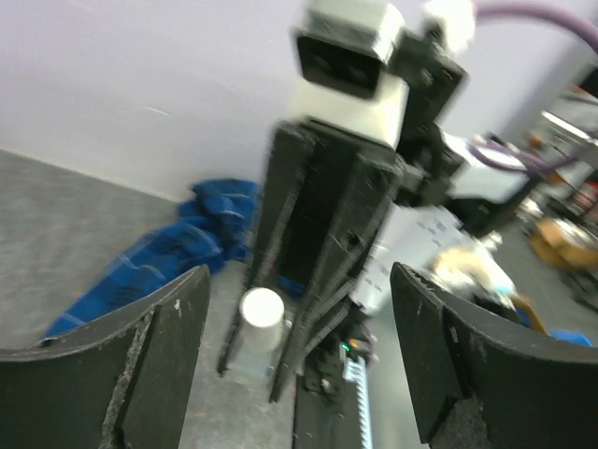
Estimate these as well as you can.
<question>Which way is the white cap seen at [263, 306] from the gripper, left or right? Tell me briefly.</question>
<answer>Compared with the jaws, the white cap seen at [263, 306] is off to the left.</answer>
